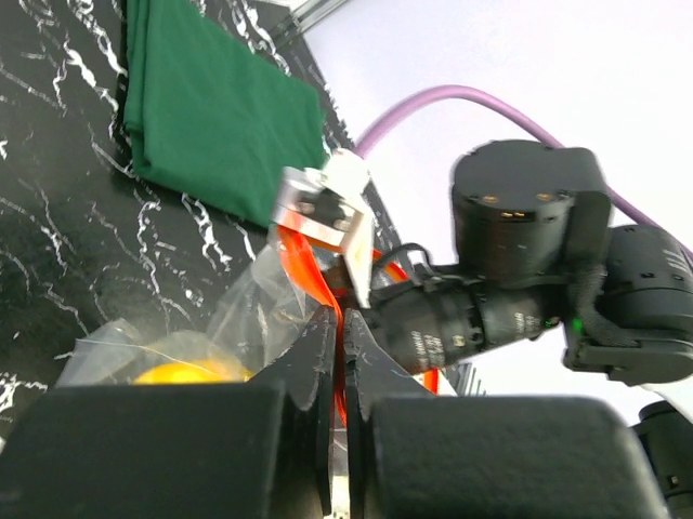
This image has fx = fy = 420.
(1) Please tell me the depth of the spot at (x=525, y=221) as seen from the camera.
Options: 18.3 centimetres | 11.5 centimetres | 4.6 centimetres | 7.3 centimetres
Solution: 18.3 centimetres
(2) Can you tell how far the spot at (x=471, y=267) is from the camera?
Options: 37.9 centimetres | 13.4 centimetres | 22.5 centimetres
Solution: 22.5 centimetres
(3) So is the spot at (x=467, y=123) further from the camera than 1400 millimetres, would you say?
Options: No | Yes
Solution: No
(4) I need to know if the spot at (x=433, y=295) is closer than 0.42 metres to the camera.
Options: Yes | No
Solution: Yes
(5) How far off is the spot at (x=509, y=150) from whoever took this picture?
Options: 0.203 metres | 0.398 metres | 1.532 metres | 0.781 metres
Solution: 0.203 metres
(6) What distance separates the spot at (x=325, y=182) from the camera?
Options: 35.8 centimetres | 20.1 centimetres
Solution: 20.1 centimetres
